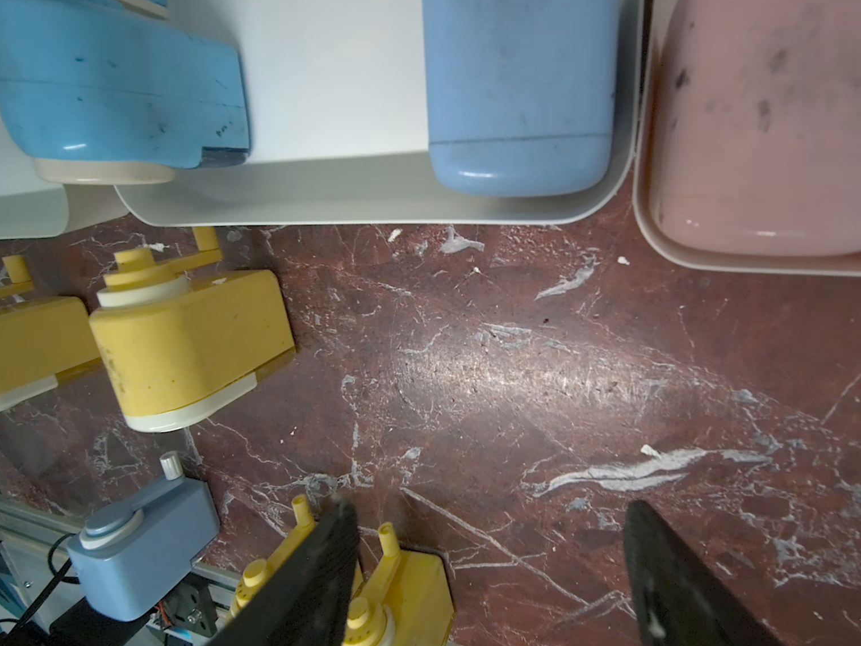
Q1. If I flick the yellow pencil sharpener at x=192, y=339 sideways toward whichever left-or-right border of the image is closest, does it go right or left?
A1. Left

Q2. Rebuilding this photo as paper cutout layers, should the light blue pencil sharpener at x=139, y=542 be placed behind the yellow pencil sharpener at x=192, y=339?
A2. Yes

